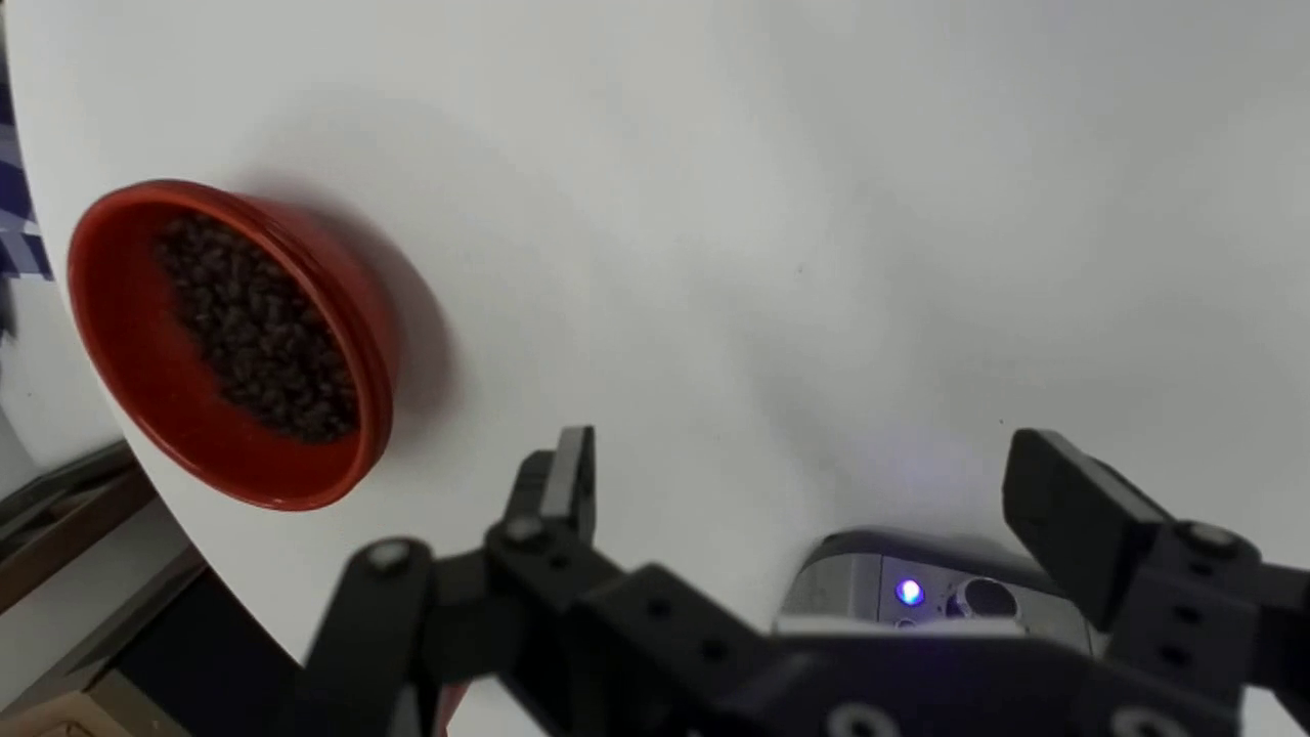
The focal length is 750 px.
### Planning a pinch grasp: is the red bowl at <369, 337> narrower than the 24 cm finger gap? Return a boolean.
true

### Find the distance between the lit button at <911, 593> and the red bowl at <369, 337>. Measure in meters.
The distance is about 0.262 m.

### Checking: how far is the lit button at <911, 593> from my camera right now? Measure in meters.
Estimated at 0.320 m.

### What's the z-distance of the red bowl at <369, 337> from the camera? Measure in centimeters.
The camera is 33.8 cm from the red bowl at <369, 337>.

